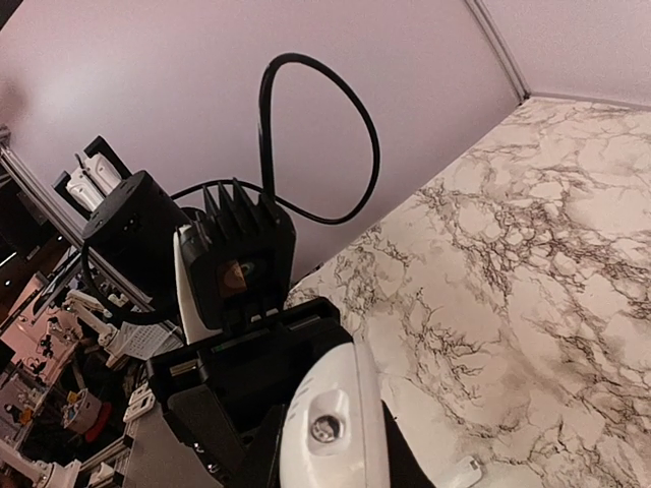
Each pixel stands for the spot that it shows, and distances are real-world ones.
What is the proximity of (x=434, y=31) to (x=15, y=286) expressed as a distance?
483.8cm

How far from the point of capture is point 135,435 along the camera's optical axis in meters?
0.671

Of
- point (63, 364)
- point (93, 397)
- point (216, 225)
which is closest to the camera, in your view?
point (216, 225)

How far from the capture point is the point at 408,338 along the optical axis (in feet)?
1.376

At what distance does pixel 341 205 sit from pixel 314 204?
5.8 centimetres

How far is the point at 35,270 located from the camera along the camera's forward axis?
330.2 cm

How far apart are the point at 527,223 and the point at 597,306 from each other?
17.3cm

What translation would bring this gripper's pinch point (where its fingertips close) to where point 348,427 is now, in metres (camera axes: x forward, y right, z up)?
(-0.040, 0.003, 0.020)

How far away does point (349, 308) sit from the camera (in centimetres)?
54.7

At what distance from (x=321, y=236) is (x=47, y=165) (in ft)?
2.141

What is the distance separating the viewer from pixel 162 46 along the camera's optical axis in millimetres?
571

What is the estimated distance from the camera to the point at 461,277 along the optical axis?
43.2cm

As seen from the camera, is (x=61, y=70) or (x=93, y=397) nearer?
(x=61, y=70)

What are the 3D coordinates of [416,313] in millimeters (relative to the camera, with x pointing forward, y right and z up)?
(440, 129, -94)

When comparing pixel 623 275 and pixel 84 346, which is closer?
pixel 623 275

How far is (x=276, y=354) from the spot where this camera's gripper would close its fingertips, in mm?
60

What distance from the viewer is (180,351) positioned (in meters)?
0.151

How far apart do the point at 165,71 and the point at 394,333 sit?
624 millimetres

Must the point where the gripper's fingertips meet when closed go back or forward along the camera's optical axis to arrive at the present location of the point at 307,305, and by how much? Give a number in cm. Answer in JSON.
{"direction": "forward", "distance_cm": 8.5}

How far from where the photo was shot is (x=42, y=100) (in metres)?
0.556

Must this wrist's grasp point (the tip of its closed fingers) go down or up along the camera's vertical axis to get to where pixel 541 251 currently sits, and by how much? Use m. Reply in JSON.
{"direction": "up", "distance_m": 0.039}

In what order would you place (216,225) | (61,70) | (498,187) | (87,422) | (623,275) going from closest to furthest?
(216,225), (623,275), (498,187), (61,70), (87,422)

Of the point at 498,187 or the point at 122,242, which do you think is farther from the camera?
the point at 498,187

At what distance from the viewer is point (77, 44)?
1.742ft

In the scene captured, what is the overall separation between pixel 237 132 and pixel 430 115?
1.355 ft

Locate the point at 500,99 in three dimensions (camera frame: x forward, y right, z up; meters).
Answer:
(0.716, 0.440, 0.341)

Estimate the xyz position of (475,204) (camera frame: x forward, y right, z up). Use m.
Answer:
(0.519, 0.252, 0.058)
